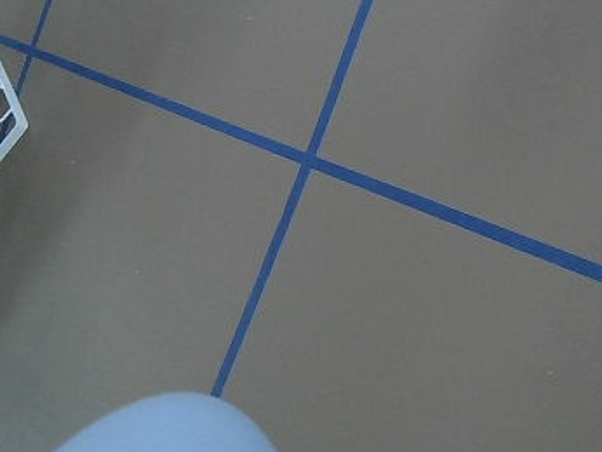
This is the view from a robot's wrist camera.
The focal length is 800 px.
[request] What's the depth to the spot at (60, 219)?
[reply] 80.9 cm
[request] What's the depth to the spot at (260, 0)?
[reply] 69.9 cm
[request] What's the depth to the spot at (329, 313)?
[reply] 60.8 cm
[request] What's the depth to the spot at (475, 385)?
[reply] 53.5 cm
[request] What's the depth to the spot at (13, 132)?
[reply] 85.1 cm
